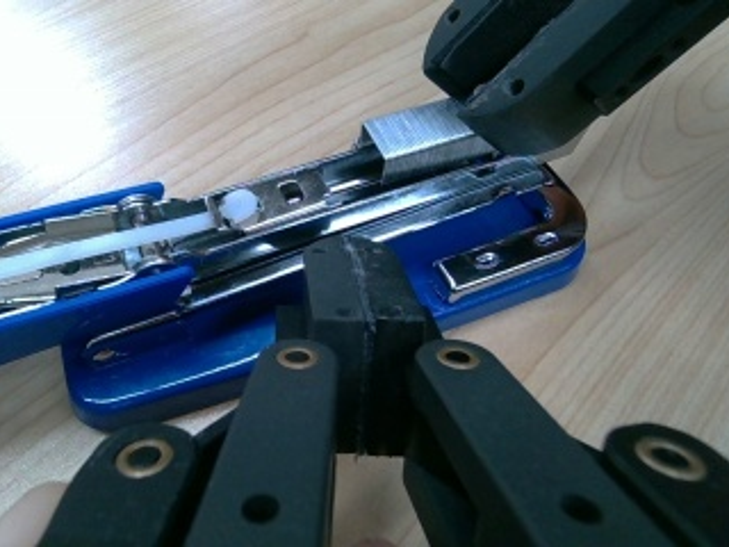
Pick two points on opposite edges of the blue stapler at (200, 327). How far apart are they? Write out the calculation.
Physical size ≈ 4.3 cm
Edge pixels: (168, 202), (219, 400)
Size in the image = √((219 − 168)² + (400 − 202)²) = 204 px
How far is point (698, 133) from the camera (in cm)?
17.1
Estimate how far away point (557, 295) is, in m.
0.13
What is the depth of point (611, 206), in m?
0.15
